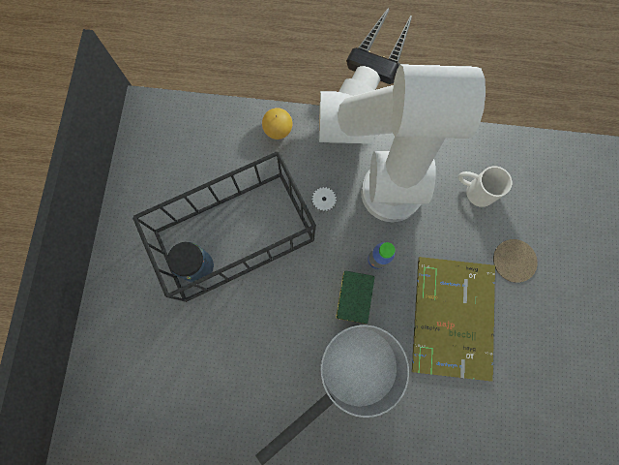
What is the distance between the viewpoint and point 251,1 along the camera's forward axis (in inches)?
77.34

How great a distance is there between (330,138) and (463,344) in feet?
1.718

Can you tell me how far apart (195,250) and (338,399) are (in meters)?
0.420

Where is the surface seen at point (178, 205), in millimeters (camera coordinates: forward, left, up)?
(1013, 300, 61)

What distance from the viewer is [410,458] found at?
35.63 inches

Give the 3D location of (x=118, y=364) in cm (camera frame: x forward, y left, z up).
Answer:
(93.7, 40.4, -27.9)

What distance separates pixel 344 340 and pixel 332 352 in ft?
0.119

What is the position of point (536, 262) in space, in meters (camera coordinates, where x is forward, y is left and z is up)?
(0.992, -0.508, -0.066)

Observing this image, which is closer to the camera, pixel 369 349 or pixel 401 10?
pixel 369 349

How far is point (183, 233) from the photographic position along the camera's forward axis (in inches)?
39.34

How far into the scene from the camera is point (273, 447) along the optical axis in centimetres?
79.6

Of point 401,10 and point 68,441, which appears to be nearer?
point 68,441

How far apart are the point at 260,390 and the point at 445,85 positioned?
684 millimetres

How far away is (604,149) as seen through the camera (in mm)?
1057

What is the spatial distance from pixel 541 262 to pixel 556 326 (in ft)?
0.471

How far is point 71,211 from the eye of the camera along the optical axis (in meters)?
0.886

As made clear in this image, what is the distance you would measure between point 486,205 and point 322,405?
57.1cm

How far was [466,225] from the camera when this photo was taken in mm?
1013

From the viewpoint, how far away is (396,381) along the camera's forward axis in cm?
92.1

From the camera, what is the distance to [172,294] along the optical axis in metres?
0.834
